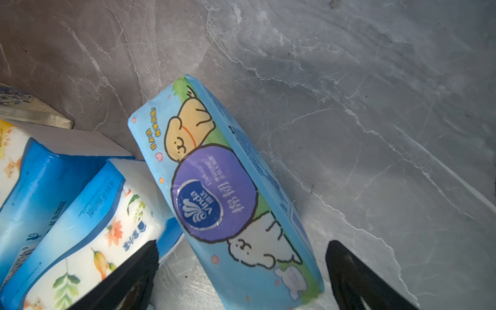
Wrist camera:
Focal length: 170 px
[request] If I poke the left side of the paler blue cartoon-printed tissue pack at pixel (228, 200), as seen in the image, does it move closer to the pale blue pack at pixel (117, 215)?
Options: yes | no
[reply] no
[request] Scanning this image right to left, as in Arabic, would you reach the pale blue pack at pixel (117, 215) after or before the centre?
Options: before | after
[reply] after
